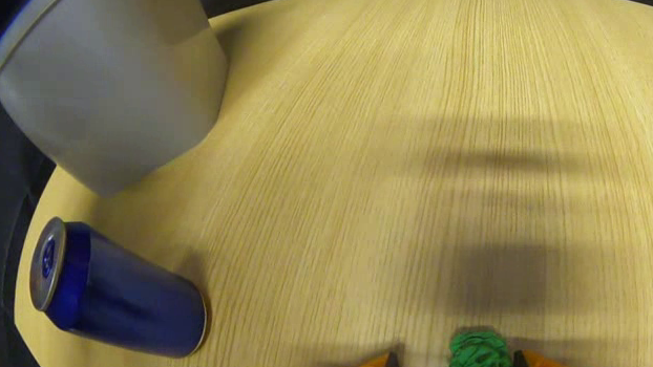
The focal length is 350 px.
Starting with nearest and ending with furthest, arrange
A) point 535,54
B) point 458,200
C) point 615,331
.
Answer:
point 615,331, point 458,200, point 535,54

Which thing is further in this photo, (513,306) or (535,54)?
(535,54)

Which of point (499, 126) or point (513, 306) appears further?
point (499, 126)

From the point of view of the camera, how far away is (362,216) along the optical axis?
0.591 feet

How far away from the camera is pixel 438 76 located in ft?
0.79

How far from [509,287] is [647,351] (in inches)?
3.20

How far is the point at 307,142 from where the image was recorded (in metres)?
0.23

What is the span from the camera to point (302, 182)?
0.21m

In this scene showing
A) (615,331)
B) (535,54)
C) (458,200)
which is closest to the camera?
(615,331)

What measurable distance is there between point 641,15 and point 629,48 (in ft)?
0.55

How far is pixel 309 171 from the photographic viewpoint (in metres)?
0.21

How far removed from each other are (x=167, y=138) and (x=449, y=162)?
22.4 cm

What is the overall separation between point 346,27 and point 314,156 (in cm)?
21.6

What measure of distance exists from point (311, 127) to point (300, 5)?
0.34 metres

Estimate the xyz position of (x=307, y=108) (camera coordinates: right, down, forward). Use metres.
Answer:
(-0.018, -0.066, 0.259)

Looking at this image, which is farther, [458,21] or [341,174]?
[458,21]

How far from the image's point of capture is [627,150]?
0.483 feet

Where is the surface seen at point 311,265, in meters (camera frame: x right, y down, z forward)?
(-0.009, 0.048, 0.173)

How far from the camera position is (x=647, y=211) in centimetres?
12.0

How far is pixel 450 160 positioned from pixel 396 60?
13.7 cm

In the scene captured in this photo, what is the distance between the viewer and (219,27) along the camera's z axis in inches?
20.00

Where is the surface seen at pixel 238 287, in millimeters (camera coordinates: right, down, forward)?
(-53, 63, 180)

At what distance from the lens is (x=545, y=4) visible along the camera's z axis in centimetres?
29.6
